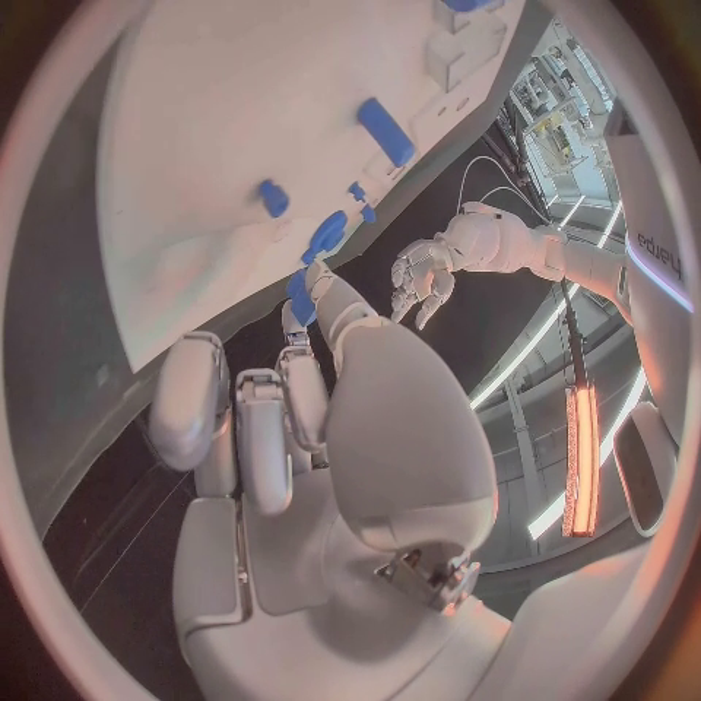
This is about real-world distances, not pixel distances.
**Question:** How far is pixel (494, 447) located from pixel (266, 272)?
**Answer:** Roughly 288.6 cm.

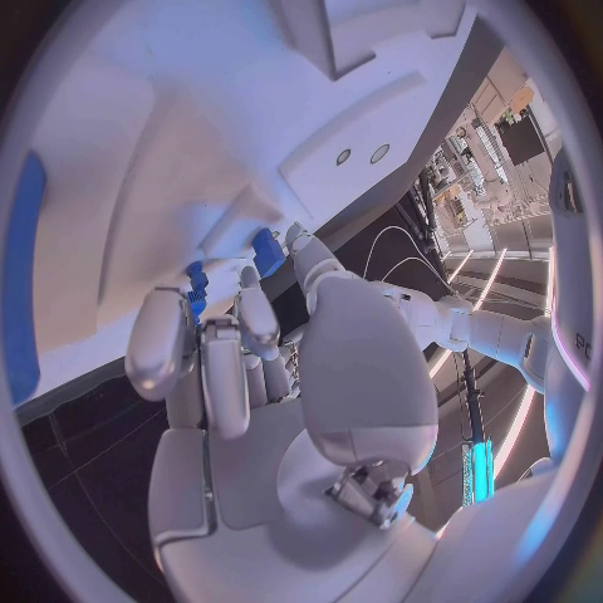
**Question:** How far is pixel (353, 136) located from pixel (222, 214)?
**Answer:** Roughly 9.1 cm.

